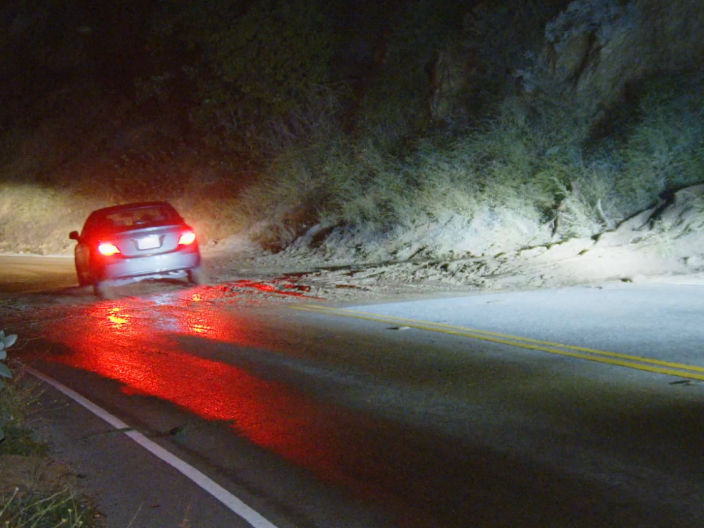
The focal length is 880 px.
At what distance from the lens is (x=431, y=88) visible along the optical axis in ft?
79.1

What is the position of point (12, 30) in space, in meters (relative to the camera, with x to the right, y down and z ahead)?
(-19.87, -13.66, 50.74)

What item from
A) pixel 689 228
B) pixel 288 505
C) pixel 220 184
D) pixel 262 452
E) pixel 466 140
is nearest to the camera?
pixel 288 505

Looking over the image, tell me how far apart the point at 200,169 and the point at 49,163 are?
37.7 ft

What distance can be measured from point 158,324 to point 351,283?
14.6 feet

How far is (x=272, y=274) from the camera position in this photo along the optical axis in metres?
18.4

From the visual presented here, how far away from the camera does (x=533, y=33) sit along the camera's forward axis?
2231cm

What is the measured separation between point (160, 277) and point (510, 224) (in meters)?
7.29

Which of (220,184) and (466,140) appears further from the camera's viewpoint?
(220,184)

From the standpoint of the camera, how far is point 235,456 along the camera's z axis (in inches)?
247

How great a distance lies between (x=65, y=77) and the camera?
143 feet

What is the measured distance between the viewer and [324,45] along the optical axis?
87.6 ft

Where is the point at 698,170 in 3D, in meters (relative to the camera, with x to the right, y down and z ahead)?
(6.57, -1.78, 16.92)

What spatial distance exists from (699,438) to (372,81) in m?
21.3

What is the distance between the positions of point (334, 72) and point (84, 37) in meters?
20.8

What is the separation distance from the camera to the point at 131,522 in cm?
490

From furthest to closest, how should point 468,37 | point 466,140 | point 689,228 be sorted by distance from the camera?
point 468,37 > point 466,140 > point 689,228

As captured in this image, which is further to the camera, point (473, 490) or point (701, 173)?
point (701, 173)

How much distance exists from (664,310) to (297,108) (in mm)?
17146

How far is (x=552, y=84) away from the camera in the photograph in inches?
817

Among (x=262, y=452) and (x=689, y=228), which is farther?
(x=689, y=228)

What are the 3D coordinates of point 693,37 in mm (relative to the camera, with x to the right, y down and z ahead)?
(7893, -5243, 20590)

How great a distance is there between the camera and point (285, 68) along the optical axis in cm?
2623
